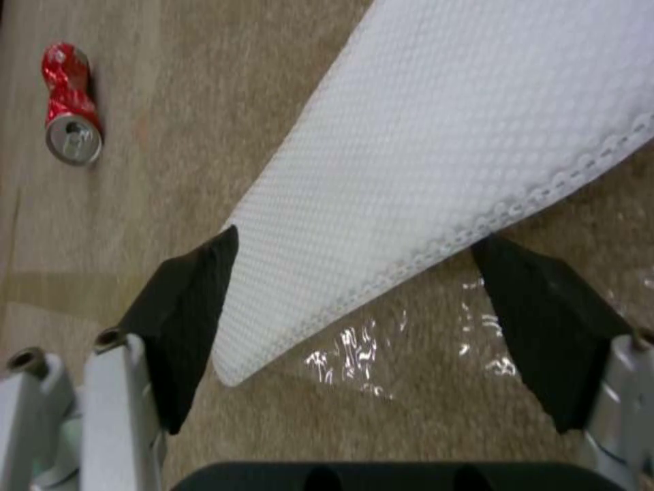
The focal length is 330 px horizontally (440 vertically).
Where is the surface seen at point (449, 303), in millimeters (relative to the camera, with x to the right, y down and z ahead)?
(47, 16, 128)

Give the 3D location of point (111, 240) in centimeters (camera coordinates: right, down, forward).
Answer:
(-23.0, -0.6, 35.1)

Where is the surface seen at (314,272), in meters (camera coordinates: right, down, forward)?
(-0.006, 0.009, 0.162)

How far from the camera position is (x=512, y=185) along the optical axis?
0.361 feet

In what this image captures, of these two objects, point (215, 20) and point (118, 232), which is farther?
point (118, 232)

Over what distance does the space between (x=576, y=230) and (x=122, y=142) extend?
15.93 inches

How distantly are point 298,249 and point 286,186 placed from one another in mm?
28

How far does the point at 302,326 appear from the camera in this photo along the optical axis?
164 mm

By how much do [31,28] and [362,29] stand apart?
0.96 m

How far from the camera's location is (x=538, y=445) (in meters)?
0.11

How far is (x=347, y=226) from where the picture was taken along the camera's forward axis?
0.15 m

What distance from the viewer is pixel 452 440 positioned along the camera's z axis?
122 mm

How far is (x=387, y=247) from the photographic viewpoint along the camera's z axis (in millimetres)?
138

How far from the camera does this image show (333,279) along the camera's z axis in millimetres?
154

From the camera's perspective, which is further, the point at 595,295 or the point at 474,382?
the point at 474,382

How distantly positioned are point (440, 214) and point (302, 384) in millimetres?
94

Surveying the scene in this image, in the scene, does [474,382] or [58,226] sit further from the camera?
[58,226]

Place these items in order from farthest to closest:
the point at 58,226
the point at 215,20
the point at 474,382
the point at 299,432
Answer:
the point at 58,226 → the point at 215,20 → the point at 299,432 → the point at 474,382

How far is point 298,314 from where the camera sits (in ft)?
0.55

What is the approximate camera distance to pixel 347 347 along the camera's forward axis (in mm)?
155

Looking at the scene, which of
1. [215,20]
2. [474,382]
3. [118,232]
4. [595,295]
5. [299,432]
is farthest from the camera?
[118,232]

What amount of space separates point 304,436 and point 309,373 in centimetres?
2.3

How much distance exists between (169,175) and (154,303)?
22.4cm
